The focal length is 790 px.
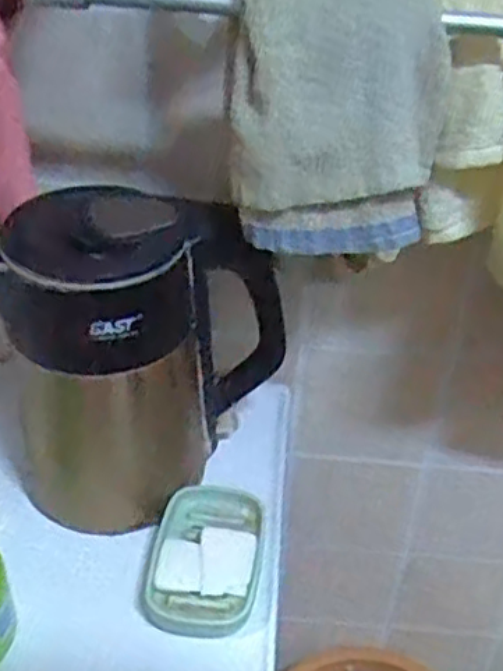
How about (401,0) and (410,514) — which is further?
(410,514)

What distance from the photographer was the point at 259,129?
49.3 cm

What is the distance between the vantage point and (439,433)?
0.812 meters

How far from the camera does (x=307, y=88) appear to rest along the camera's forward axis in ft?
1.574

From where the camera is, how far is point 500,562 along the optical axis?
919 mm

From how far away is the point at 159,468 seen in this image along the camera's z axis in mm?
636

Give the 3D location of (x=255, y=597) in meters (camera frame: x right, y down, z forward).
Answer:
(0.003, 0.196, 0.588)

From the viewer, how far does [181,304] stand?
58.4 centimetres

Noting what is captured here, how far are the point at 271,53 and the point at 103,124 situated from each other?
233 millimetres

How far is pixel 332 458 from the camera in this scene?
84.3 centimetres

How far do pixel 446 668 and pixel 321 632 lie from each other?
0.175 metres

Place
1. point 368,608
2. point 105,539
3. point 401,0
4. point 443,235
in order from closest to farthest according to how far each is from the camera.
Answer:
1. point 401,0
2. point 443,235
3. point 105,539
4. point 368,608

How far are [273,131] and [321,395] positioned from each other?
1.172 feet

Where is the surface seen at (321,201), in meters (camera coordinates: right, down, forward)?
(0.046, -0.087, 0.515)

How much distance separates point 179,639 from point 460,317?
35.4 centimetres

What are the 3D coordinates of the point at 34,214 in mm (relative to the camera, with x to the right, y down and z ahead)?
(-147, -82, 545)

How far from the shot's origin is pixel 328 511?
892 mm

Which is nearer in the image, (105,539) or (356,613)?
(105,539)

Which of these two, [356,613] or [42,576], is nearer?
[42,576]

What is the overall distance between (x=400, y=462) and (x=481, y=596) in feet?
0.810

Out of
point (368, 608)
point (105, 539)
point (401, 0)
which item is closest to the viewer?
point (401, 0)

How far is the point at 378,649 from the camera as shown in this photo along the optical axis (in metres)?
1.011

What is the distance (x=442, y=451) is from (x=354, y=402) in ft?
0.387
